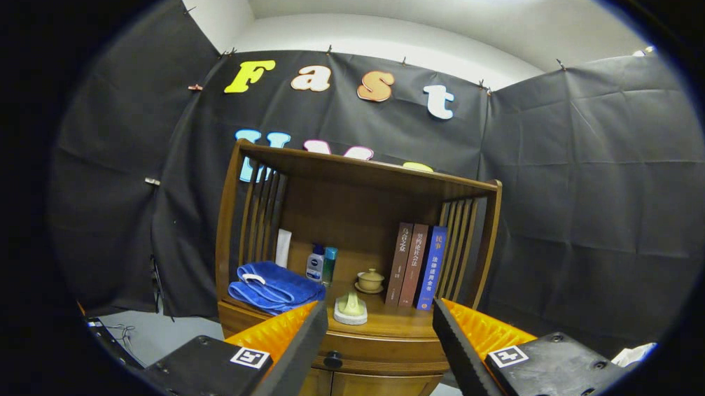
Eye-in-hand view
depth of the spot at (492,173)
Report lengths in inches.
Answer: about 41.6 inches
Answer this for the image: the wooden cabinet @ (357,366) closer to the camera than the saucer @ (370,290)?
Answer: yes
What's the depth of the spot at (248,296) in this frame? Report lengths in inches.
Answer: about 16.1 inches
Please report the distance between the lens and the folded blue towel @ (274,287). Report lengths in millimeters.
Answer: about 446 millimeters
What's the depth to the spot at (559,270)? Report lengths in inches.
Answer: about 21.7 inches
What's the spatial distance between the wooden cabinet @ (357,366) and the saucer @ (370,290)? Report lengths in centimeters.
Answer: about 28.7 centimeters
